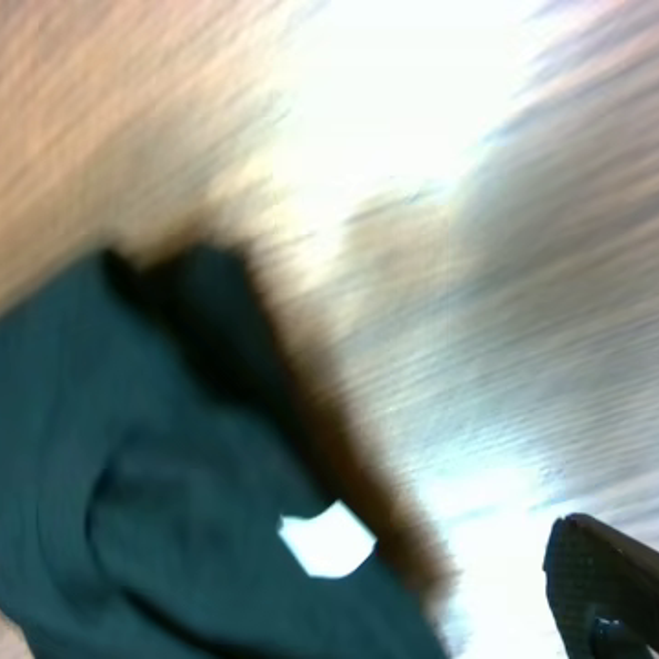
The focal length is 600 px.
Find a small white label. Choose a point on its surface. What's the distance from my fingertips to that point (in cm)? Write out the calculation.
Where the fingertips would meet: at (266, 545), depth: about 9.5 cm
Small white label: at (328, 540), depth: about 23.5 cm
Forward = object depth - fingertip depth = 23.5 - 9.5 = 14.0 cm
Right of the fingertips: about 2.4 cm
Down from the fingertips: about 5.0 cm
Straight-line distance = sqrt(forward^2 + right^2 + down^2) = sqrt(14.0^2 + 2.4^2 + 5.0^2) = 15.1 cm
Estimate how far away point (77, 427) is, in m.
0.256
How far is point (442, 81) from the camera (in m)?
0.197
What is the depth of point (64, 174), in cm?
25.6
